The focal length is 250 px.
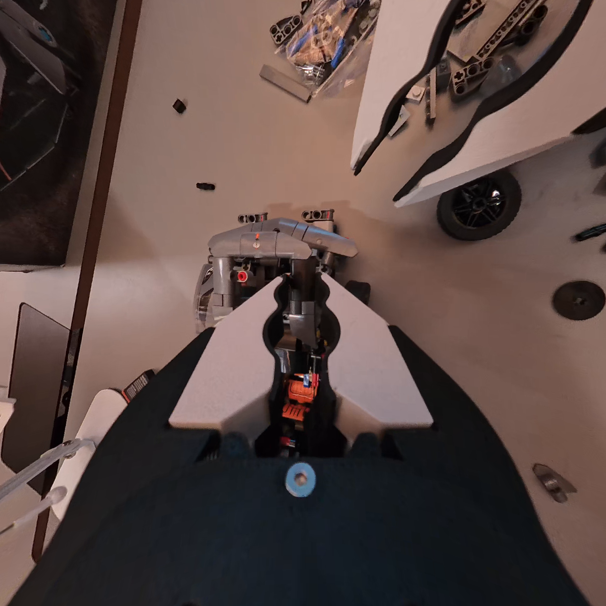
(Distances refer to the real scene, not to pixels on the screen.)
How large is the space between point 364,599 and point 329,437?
0.465ft

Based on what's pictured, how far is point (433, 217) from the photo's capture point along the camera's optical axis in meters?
0.177

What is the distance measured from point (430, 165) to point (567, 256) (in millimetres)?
127

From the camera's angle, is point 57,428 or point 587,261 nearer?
point 587,261

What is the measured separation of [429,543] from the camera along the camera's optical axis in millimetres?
41

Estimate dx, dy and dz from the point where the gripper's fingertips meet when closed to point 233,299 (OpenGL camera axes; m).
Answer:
(-0.046, -0.013, -0.015)

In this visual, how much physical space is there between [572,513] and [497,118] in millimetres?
247

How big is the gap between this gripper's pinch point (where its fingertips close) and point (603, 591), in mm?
286

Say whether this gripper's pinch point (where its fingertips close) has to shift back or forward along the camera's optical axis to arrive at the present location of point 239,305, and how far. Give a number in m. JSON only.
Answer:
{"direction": "forward", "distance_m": 0.019}

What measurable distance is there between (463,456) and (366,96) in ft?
0.392

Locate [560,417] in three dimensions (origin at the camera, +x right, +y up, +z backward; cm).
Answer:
(16.8, -7.5, -16.6)

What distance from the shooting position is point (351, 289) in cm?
17.0

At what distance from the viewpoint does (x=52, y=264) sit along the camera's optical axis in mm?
283

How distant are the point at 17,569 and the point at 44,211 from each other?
0.547 meters

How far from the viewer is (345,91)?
186 millimetres

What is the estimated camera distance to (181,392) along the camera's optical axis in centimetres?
7.0

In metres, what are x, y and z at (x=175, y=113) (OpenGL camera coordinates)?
(-0.116, 0.172, -0.231)

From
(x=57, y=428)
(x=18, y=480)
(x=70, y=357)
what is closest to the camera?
(x=18, y=480)

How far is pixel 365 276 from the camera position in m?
0.195

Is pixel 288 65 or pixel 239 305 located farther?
pixel 288 65

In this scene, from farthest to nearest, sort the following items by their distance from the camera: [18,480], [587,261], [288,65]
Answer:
[18,480] → [288,65] → [587,261]

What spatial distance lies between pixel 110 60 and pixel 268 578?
1.284ft

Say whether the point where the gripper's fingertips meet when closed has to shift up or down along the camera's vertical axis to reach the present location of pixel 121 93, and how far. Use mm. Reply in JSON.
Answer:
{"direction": "up", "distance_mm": 188}

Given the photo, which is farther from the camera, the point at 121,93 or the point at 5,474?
the point at 5,474

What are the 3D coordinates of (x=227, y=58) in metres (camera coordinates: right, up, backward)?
(-0.063, 0.203, -0.211)

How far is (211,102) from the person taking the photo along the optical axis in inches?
8.63

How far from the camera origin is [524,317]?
0.549ft
